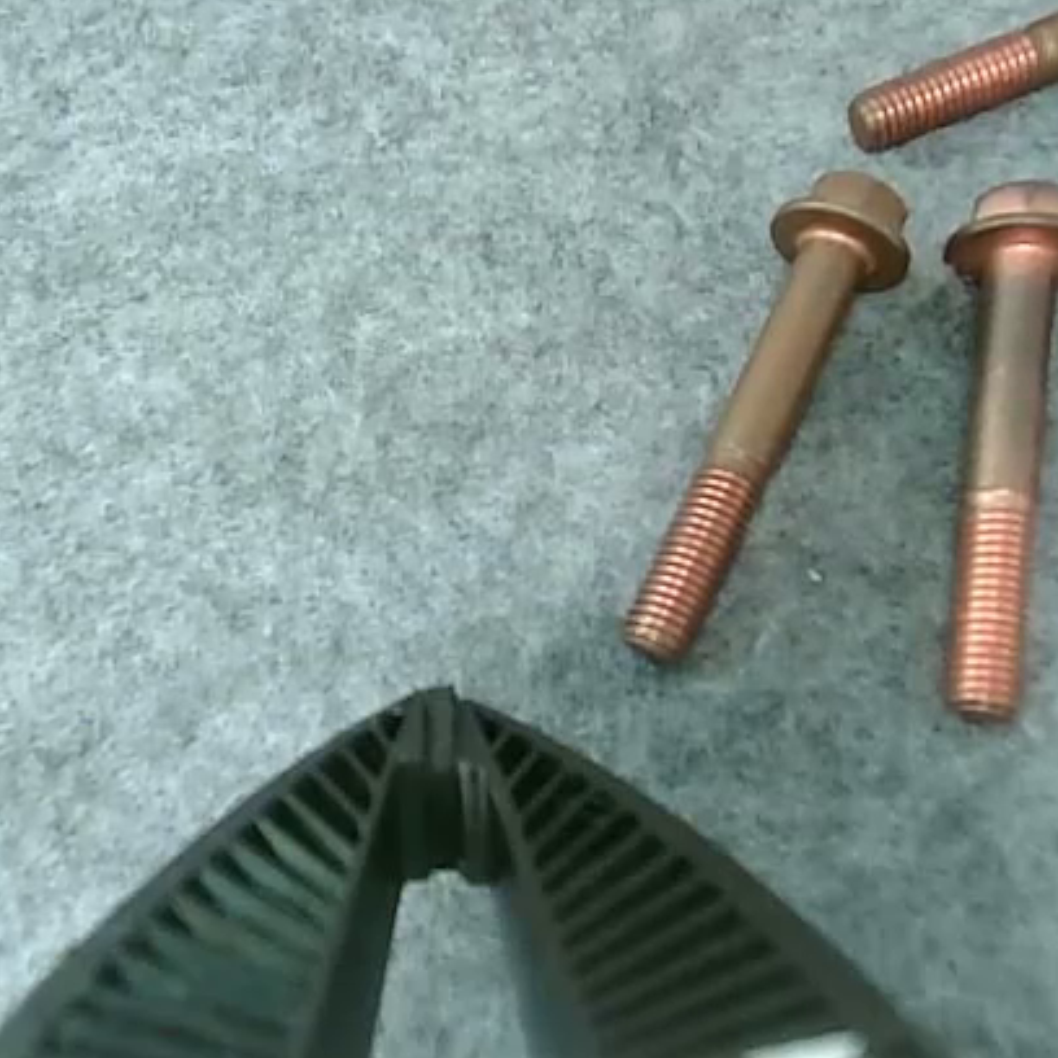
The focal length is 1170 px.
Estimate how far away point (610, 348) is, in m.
0.179
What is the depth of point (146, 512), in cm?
17.8
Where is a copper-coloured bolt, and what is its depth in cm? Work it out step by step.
Position in the image: (1025, 245)
Endpoints: (944, 685), (1035, 182)
Span in the image = sqrt((1035 - 944)^2 + (685 - 182)^2) = 511 px
True span ≈ 7.1 cm
Distance from the camera = focal length * true span / span in the image = 1170 * 7.1 / 511 = 16.3 cm
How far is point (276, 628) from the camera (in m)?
0.169
